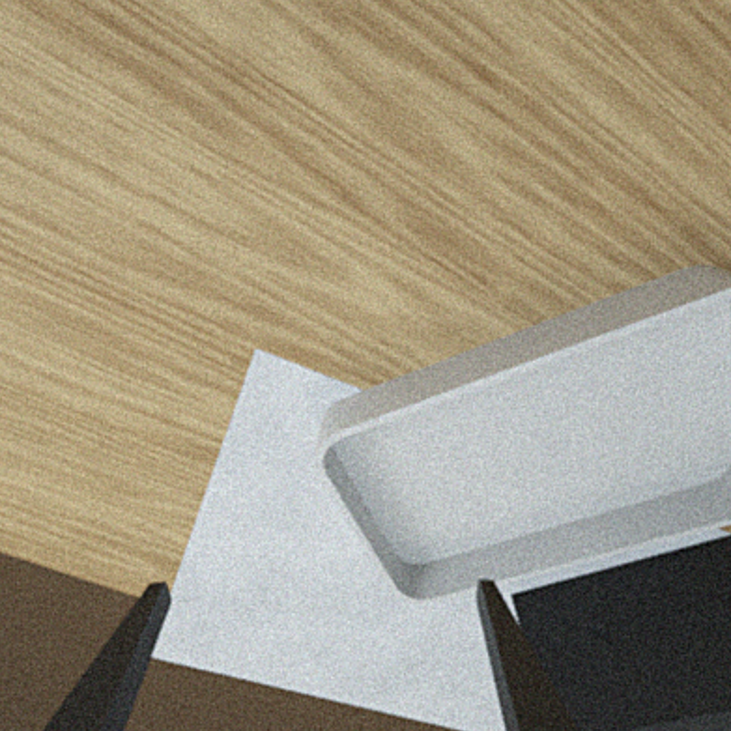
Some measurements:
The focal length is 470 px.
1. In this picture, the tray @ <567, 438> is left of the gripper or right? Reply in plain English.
In this image, the tray @ <567, 438> sits on the gripper's right.
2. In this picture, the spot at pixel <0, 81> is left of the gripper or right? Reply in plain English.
In this image, the spot at pixel <0, 81> sits on the gripper's left.
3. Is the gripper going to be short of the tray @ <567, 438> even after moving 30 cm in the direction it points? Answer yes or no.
no
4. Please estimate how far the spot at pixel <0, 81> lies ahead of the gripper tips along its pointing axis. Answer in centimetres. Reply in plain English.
Ignoring sideways offset, the spot at pixel <0, 81> is ahead of the fingertips along the tool axis by 13.6 cm.
